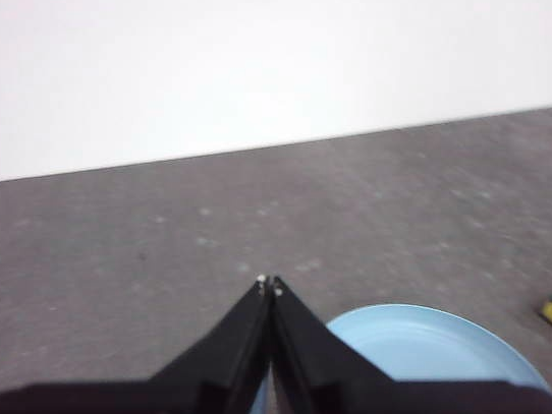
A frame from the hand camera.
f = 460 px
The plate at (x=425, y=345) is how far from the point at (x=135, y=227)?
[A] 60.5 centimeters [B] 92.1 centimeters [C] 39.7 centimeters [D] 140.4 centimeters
[C] 39.7 centimeters
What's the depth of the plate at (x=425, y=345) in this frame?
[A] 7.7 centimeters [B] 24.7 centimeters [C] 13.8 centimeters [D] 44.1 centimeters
[D] 44.1 centimeters
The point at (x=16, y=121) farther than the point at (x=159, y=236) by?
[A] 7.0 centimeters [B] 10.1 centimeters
[B] 10.1 centimeters
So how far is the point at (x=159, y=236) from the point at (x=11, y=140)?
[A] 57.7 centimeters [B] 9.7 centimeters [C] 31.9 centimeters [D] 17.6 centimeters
[C] 31.9 centimeters
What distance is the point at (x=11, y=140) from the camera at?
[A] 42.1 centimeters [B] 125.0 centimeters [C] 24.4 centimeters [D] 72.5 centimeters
[D] 72.5 centimeters
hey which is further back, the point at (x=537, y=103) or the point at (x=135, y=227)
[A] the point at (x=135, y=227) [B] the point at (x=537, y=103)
[B] the point at (x=537, y=103)
